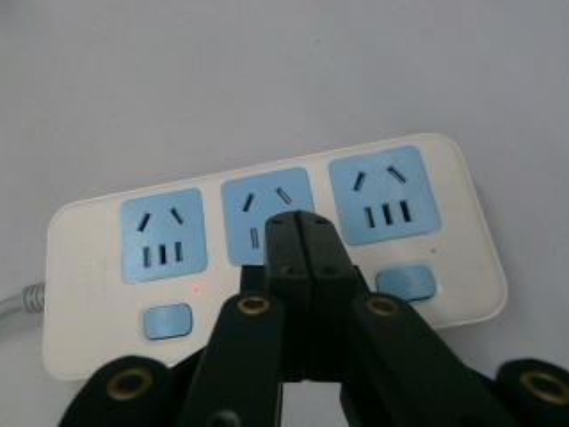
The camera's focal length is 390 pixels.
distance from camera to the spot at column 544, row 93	182mm.
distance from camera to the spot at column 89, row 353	136mm.
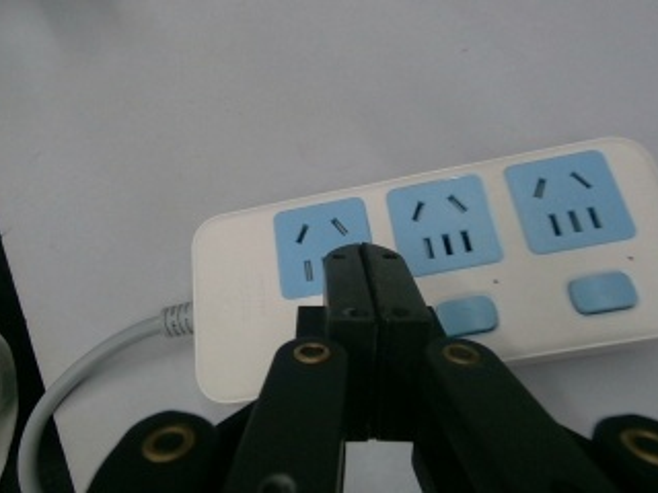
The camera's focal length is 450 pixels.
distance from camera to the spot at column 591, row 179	154mm.
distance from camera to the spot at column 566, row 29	213mm.
